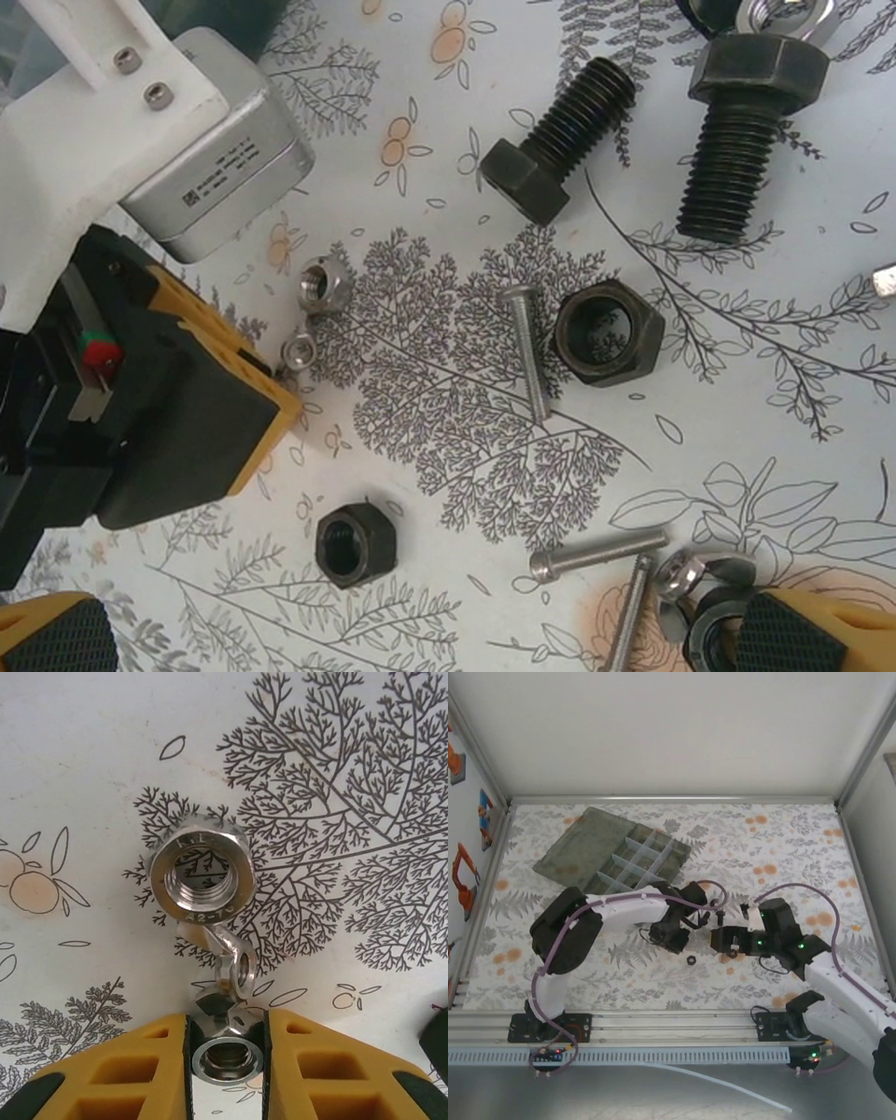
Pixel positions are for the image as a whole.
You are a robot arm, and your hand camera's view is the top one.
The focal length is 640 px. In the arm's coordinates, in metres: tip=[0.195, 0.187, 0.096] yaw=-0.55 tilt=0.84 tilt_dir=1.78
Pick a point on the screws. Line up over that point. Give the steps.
Screws: at (527, 346)
Where the gripper would land: (625, 558)
Gap right in the picture: about -0.023 m
Gap up in the picture: about 0.054 m
Picture right, in the arm's axes = (cos(yaw), sin(yaw)) = (cos(-0.55), sin(-0.55)) = (0.853, -0.523)
Picture up, in the arm's axes = (-sin(yaw), cos(yaw)) = (0.523, 0.853)
Move = gap right * picture right + gap up * picture up = -0.023 * (0.853, -0.523) + 0.054 * (0.523, 0.853) = (0.009, 0.058) m
New position = tip + move = (0.195, 0.187) + (0.009, 0.058) = (0.204, 0.245) m
Distance to move = sqrt(0.009^2 + 0.058^2) = 0.059 m
Lined up before the move (within 0.02 m)? 0.059 >= 0.02, so no
